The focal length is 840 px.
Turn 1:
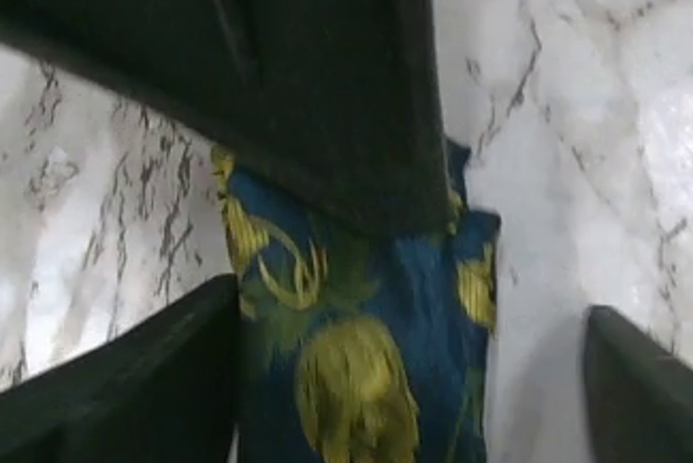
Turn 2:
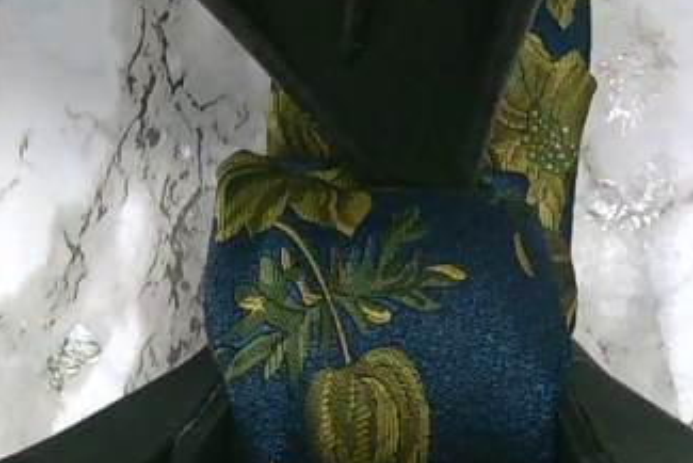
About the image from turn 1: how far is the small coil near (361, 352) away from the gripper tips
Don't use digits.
Three centimetres.
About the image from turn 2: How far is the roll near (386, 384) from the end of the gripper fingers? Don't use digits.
Five centimetres.
